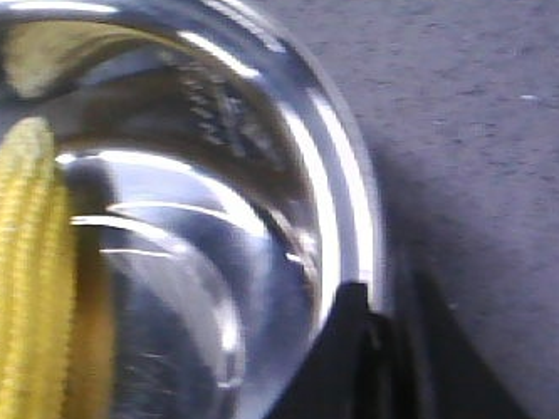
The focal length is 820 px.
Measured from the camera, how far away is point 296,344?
264mm

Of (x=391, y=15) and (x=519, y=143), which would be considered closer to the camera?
(x=519, y=143)

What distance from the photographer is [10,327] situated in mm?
261

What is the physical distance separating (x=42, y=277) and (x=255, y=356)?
2.80 inches

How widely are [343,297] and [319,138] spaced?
10.2cm

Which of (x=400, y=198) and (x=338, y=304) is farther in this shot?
(x=400, y=198)

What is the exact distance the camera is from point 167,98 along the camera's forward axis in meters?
0.269

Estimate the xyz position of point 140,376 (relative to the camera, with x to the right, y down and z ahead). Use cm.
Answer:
(-4.4, 5.3, 28.4)

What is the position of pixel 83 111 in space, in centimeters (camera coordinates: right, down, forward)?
(-6.7, -3.4, 29.2)

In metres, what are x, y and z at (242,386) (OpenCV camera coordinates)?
(-0.011, 0.056, 0.275)

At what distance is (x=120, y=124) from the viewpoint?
291 millimetres

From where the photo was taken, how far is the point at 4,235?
0.899 feet

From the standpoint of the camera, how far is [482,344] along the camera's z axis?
13.02 inches

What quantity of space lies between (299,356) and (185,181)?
0.073 meters

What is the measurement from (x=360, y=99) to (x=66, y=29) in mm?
170

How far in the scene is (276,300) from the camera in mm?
272

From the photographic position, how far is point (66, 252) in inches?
11.30

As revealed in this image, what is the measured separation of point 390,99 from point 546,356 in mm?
138

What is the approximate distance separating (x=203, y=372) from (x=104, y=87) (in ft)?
0.325

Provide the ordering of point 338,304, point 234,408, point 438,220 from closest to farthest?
1. point 338,304
2. point 234,408
3. point 438,220

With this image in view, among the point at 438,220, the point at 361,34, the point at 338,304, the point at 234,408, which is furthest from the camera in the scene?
the point at 361,34

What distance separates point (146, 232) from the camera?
29.8cm

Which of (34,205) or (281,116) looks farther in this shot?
(34,205)
